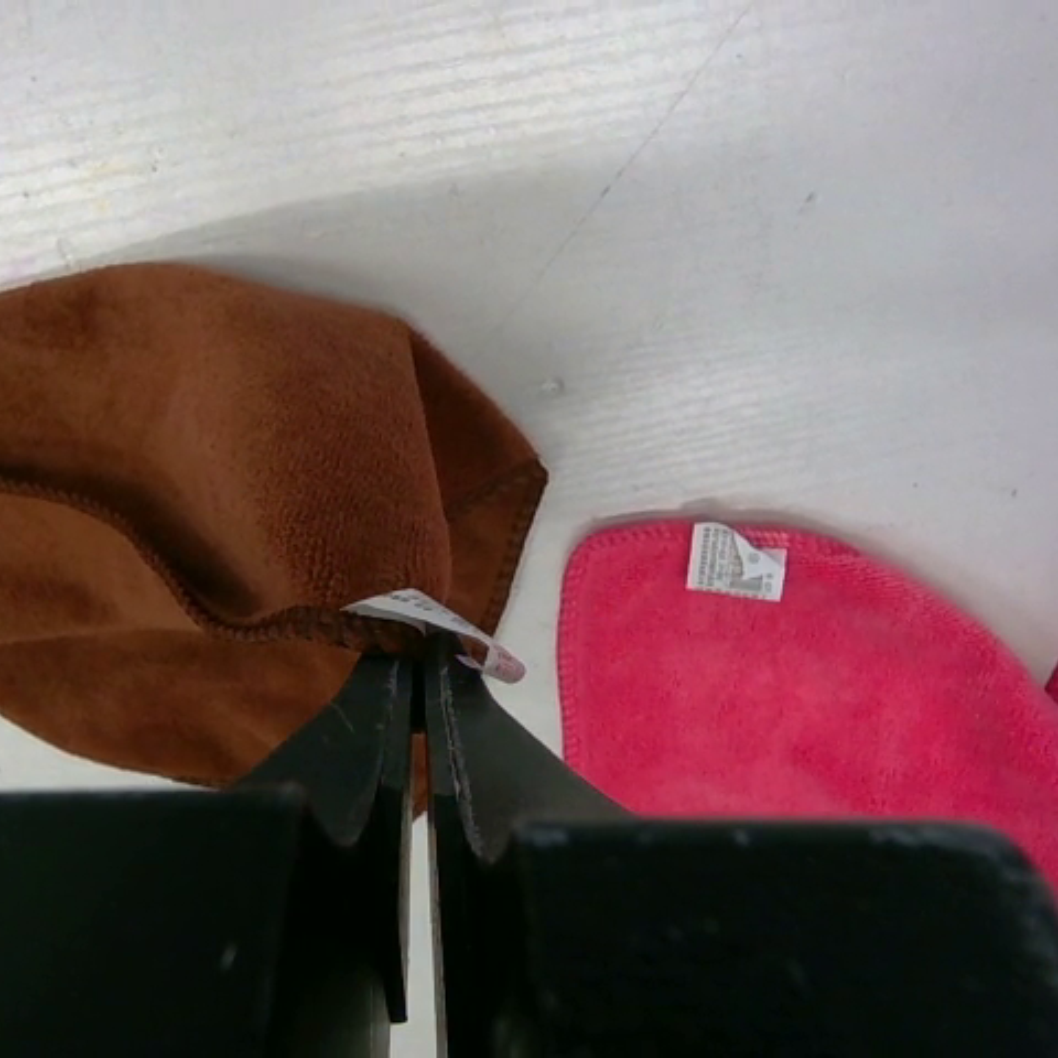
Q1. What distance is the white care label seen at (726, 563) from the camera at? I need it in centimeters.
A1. roughly 23.4 centimetres

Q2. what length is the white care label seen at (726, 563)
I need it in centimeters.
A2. roughly 2.4 centimetres

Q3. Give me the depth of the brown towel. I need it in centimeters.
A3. roughly 24.1 centimetres

